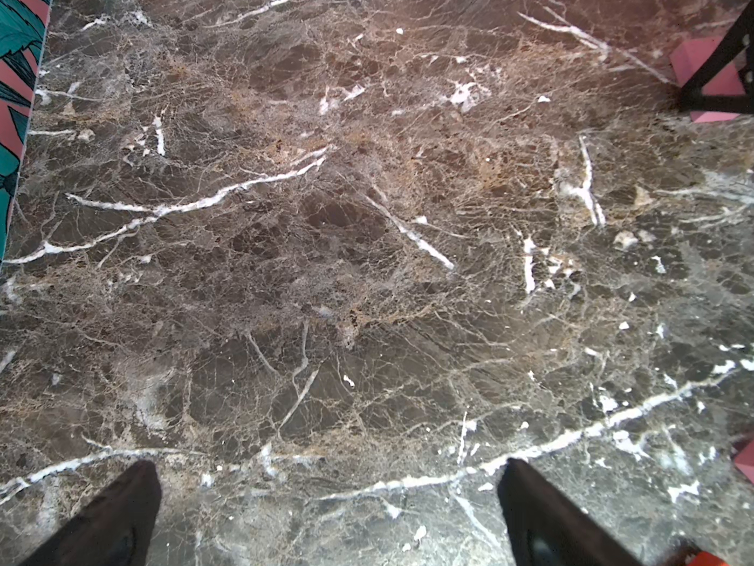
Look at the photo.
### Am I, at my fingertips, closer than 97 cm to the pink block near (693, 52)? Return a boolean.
true

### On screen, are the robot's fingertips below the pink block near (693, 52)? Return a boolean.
true

